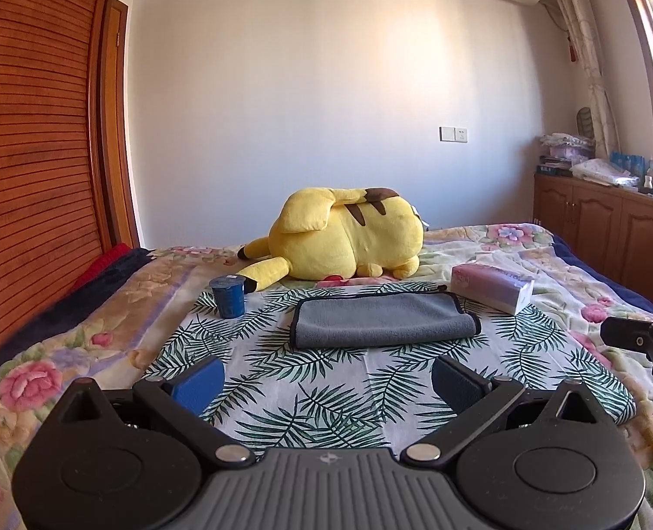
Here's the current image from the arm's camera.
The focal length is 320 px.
the point at (223, 320) range from camera: 55.6 centimeters
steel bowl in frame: no
yellow plush toy pixel: (349, 239)
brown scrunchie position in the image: not in view
wooden cabinet in view: yes
